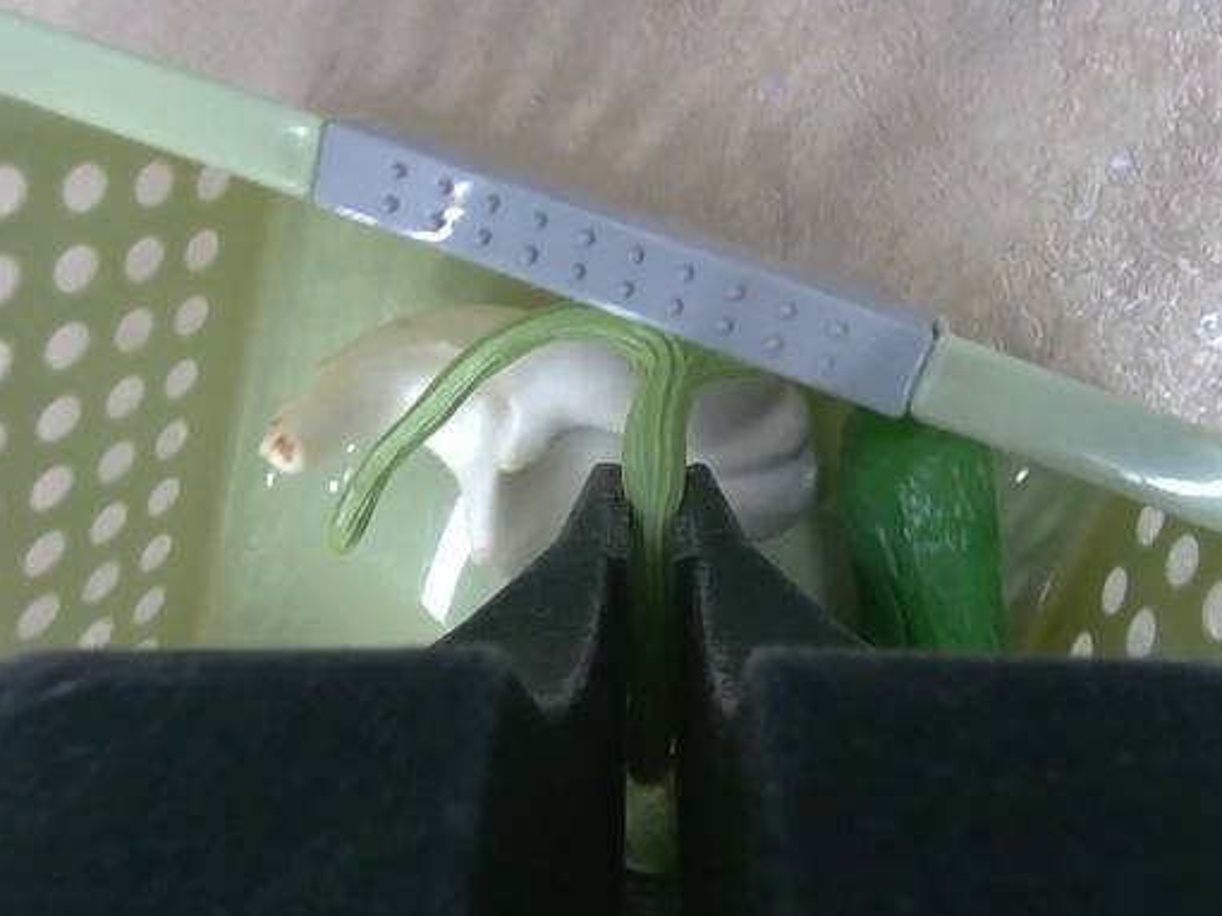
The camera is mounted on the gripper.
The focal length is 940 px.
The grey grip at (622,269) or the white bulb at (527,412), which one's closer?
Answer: grey grip
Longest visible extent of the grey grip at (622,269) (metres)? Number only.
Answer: 0.077
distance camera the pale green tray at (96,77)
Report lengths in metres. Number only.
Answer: 0.120
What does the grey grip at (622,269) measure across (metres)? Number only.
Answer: 0.011
